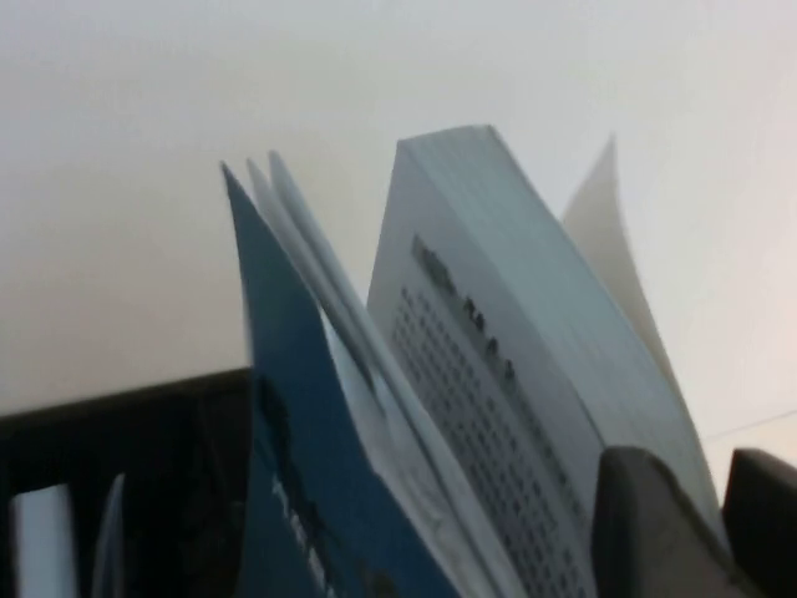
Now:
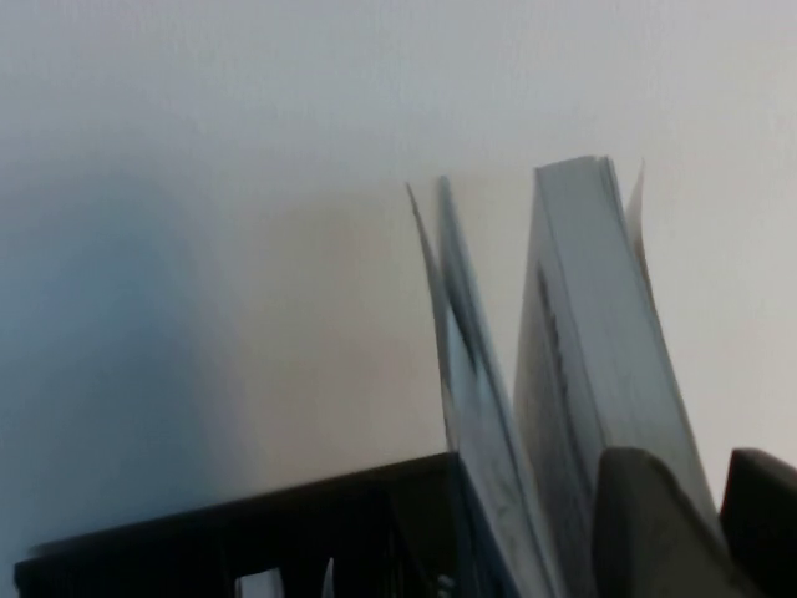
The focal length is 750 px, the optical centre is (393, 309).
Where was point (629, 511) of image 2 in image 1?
on the gripper
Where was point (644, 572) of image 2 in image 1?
on the gripper
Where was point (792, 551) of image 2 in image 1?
on the gripper
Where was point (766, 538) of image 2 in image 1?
on the gripper
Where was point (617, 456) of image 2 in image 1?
on the gripper
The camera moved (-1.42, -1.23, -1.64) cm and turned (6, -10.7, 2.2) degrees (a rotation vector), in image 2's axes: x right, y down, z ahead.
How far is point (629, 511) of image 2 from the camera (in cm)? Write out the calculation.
Same point in image 1: it moves with the camera, so can't triangulate
Estimated depth ≈ 9.1 cm
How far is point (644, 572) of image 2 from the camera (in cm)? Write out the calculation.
Same point in image 1: it moves with the camera, so can't triangulate
Estimated depth ≈ 7.7 cm
